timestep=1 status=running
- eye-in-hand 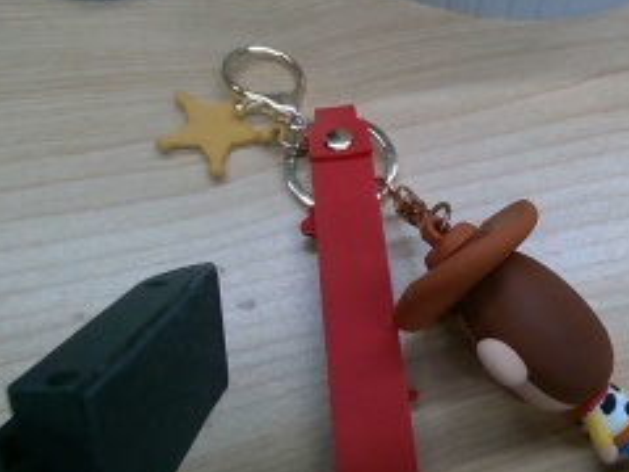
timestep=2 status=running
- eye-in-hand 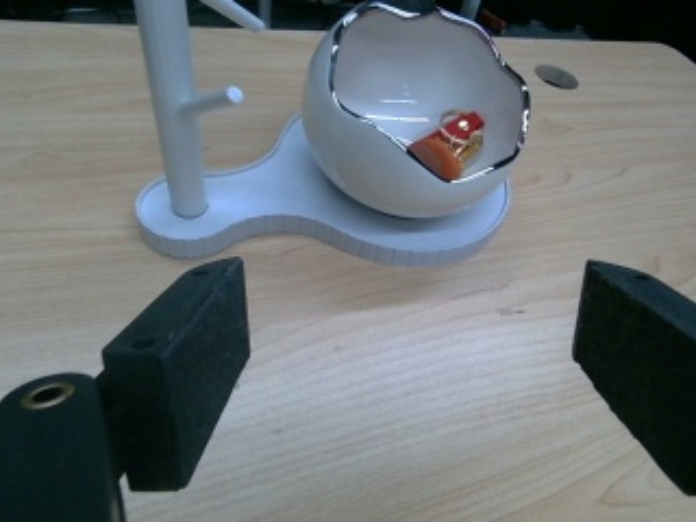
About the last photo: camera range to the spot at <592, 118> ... 0.455 metres
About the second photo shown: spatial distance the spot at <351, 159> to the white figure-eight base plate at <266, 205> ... 0.069 metres
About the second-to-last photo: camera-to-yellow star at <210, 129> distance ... 0.162 metres
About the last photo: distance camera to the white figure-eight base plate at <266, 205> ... 0.290 metres
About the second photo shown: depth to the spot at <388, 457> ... 0.219 metres
